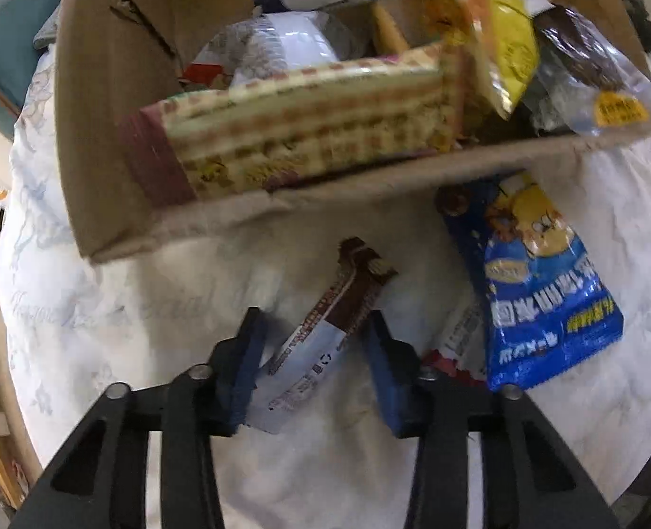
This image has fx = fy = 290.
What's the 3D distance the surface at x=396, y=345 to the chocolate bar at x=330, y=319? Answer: Approximately 27 mm.
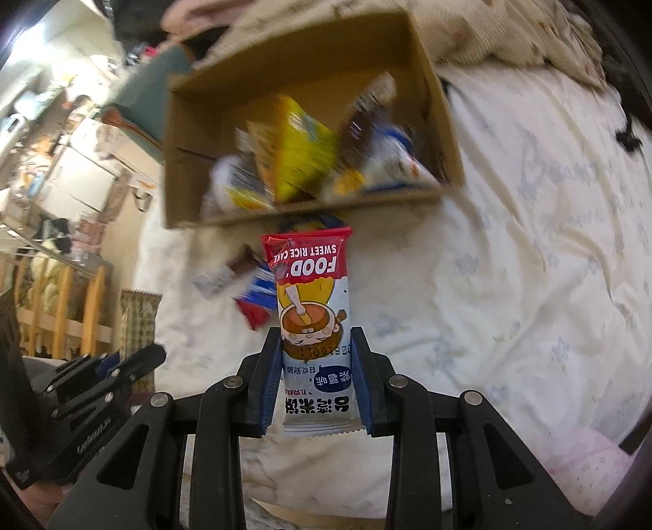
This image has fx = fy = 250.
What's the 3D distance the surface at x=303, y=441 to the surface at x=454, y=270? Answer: Approximately 204 mm.
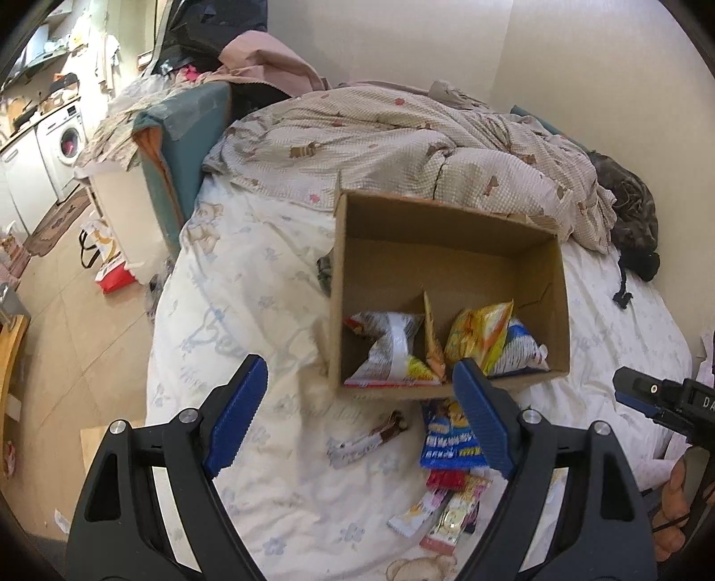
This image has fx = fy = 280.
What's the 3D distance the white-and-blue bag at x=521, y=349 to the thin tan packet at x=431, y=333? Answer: Approximately 112 mm.
